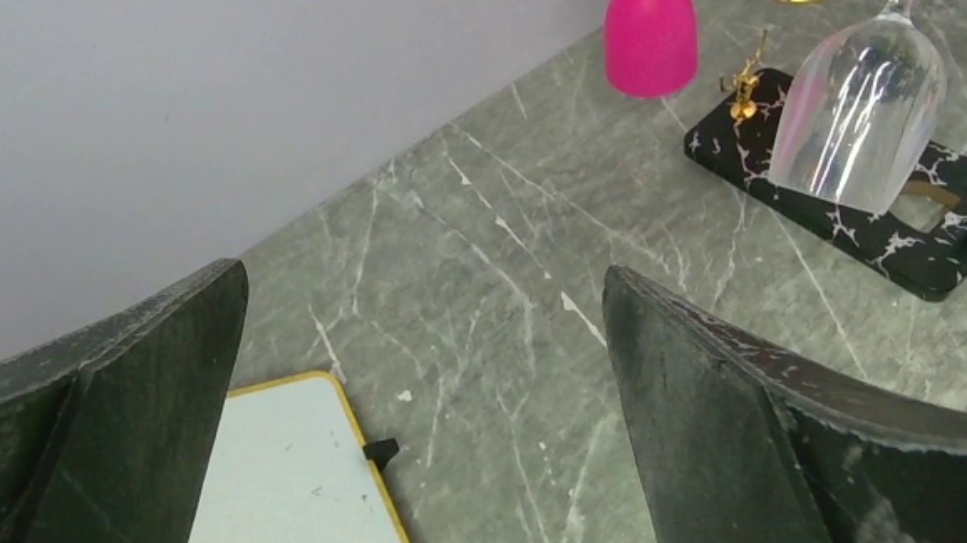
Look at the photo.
L/R offset to the white board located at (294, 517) from the tips? Round it. Answer in a sentence. Answer: The TCP must translate sideways to align with the white board, by 0.11 m to the left.
Suppose you drive the end effector forward by 0.1 m. Would you still come up short of the white board? Reply YES or NO. Answer: NO
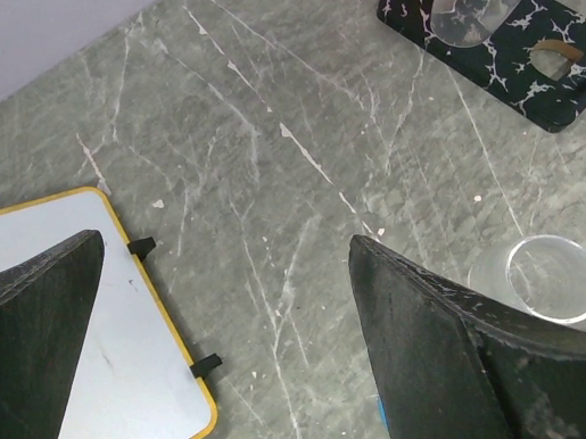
L/R offset to the white board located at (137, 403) from the tips? Round it. Answer in a sentence. Answer: The TCP must translate sideways to align with the white board, by 0.09 m to the left.
Suppose you drive the end effector forward by 0.04 m. Would you still come up short of the white board? Reply YES or NO. Answer: NO
